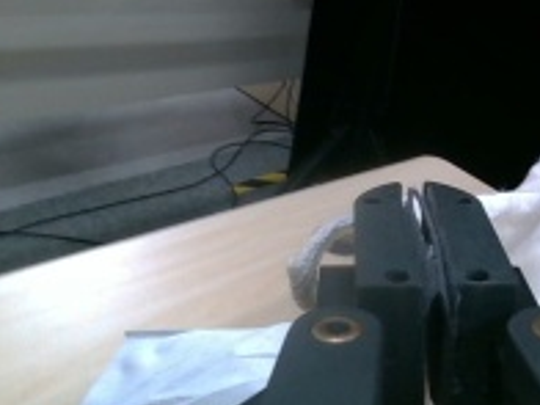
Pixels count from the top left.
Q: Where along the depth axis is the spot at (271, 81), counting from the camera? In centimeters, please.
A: 192.9 cm
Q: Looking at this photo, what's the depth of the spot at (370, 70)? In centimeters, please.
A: 143.2 cm
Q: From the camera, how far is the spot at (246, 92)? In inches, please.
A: 87.8 in
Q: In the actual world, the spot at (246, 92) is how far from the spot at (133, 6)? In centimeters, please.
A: 76.4 cm
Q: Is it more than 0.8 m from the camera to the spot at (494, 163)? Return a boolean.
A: true
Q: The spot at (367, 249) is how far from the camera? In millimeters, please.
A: 87 mm
